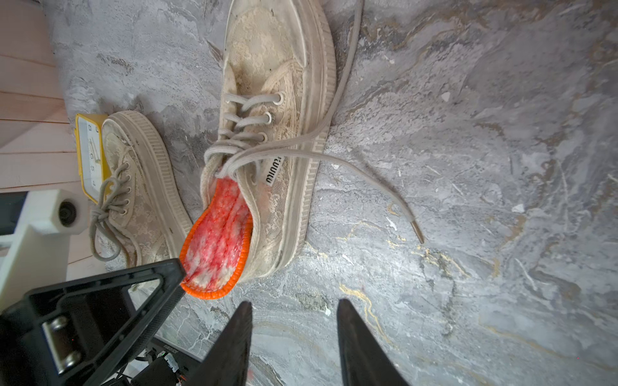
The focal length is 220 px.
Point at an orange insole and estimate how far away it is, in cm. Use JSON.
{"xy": [215, 247], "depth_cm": 17.3}
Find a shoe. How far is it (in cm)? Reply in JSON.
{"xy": [140, 217], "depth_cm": 28.6}
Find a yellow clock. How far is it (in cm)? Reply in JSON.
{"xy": [95, 172], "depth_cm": 38.8}
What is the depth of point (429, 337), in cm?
19.0
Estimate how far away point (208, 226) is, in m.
0.176
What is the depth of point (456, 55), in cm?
15.0
